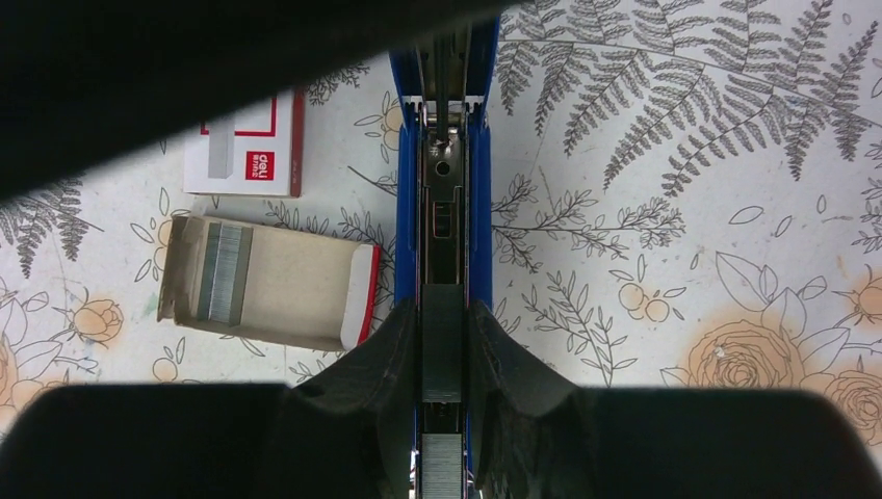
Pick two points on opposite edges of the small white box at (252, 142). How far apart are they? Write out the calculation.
Real size ≈ 4.0 cm
Endpoints: (186, 140), (302, 144)
Apparent size = √((302 - 186)² + (144 - 140)²) = 116 px
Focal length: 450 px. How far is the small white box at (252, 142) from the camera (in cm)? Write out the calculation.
Distance = focal length · real size / apparent size = 450 · 4.0 / 116 = 15.5 cm
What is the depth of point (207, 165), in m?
0.155
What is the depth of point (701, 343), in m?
0.159
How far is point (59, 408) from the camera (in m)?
0.033
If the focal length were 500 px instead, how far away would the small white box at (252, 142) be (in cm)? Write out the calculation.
Distance = focal length · real size / apparent size = 500 · 4.0 / 116 = 17.2 cm
